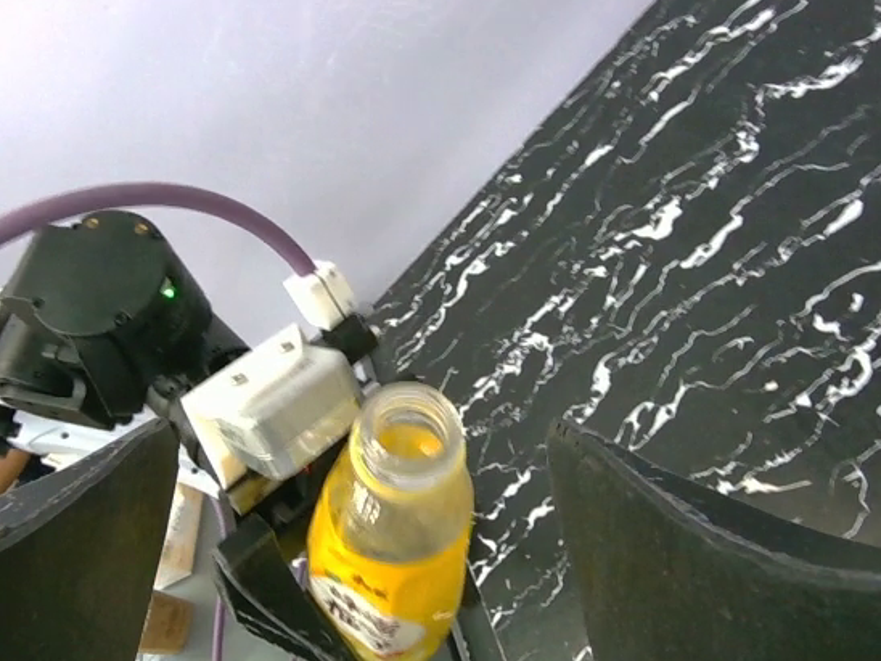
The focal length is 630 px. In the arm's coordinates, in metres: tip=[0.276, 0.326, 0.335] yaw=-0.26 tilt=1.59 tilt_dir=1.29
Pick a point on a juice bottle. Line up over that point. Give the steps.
Juice bottle: pixel (389, 529)
Where the gripper would land: (425, 466)
Gap right in the picture ~ -0.026 m
Gap up in the picture ~ -0.004 m
Picture right, in the arm's axes = (cos(yaw), sin(yaw)) = (cos(-0.26), sin(-0.26)) = (0.966, -0.257)
Picture up, in the arm's axes = (-sin(yaw), cos(yaw)) = (0.257, 0.966)
Move = gap right * picture right + gap up * picture up = -0.026 * (0.966, -0.257) + (-0.004) * (0.257, 0.966) = (-0.026, 0.003) m
New position = tip + move = (0.276, 0.326) + (-0.026, 0.003) = (0.250, 0.329) m
Distance to move = sqrt((-0.026)**2 + 0.003**2) = 0.026 m
Lined up to begin with (within 0.02 m)? 0.026 >= 0.02, so no
